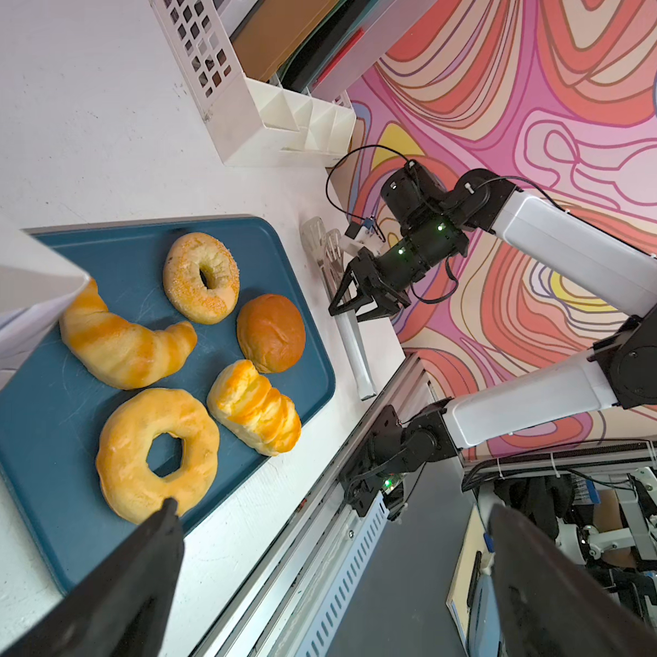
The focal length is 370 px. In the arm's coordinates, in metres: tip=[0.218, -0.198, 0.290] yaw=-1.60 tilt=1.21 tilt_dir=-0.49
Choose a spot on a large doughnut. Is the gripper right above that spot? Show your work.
Large doughnut: at (156, 449)
Going straight down, the gripper lands at: (18, 545)
Gap right in the image ≈ 0.075 m
Gap up in the image ≈ 0.071 m
Image right, in the arm's axes = (cos(yaw), sin(yaw)) = (cos(-1.60), sin(-1.60)) = (-0.029, -1.000)
Image up, in the arm's axes = (-sin(yaw), cos(yaw)) = (1.000, -0.029)
Move = gap right · image right + gap up · image up = 0.075 · (-0.029, -1.000) + 0.071 · (1.000, -0.029) = (0.069, -0.077) m
New position = tip + move = (0.218, -0.198) + (0.069, -0.077) = (0.287, -0.275) m
Distance to move = √(0.069² + (-0.077)²) = 0.103 m
Lined up (within 0.02 m)? 0.103 ≥ 0.02, so no
